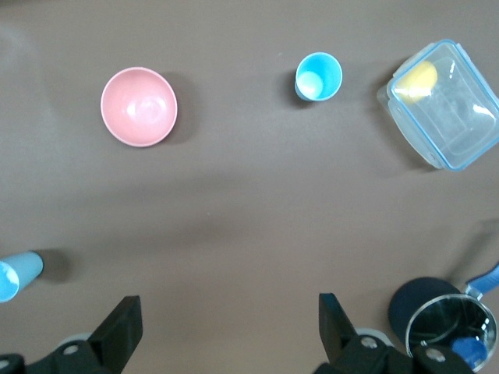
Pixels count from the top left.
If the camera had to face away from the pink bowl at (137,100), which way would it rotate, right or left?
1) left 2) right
2) right

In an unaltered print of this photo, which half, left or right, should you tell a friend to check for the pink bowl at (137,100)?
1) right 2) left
2) left

